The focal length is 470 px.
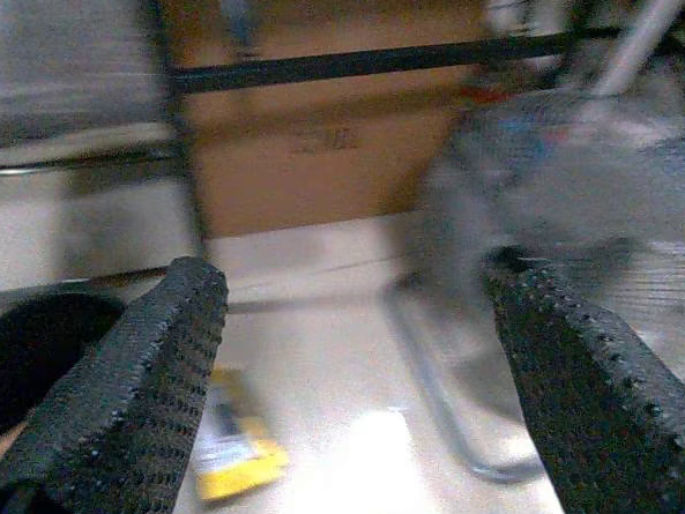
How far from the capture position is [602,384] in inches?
2.63

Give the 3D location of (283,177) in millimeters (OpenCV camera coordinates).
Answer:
(-118, -159, 916)

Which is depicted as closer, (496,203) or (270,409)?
(496,203)

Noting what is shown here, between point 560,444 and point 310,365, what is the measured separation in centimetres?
81.7

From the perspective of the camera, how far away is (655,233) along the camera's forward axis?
53.4 cm

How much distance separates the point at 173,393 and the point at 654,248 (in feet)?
2.034

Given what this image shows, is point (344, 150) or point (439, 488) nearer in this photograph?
point (439, 488)

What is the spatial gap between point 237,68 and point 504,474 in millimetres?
746

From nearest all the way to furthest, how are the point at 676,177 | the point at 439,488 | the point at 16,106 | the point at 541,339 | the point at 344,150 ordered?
the point at 541,339
the point at 676,177
the point at 16,106
the point at 439,488
the point at 344,150

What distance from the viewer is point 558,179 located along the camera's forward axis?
1.940ft

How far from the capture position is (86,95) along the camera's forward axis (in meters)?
0.628

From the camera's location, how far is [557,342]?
0.257 feet

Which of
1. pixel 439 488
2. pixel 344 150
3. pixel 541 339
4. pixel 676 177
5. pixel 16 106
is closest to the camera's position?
pixel 541 339

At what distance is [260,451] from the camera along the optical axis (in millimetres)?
753

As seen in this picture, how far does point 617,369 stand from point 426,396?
0.834 meters

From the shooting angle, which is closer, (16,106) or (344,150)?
(16,106)

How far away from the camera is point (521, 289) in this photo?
9.1cm

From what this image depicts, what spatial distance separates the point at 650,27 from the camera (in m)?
0.727

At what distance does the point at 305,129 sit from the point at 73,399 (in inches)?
32.26

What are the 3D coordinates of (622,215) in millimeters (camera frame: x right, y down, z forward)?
(329, -49, 553)

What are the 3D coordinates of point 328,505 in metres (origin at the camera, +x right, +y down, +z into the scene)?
(-0.023, 0.392, 0.744)

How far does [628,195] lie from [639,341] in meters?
0.550

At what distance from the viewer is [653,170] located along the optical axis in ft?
1.675
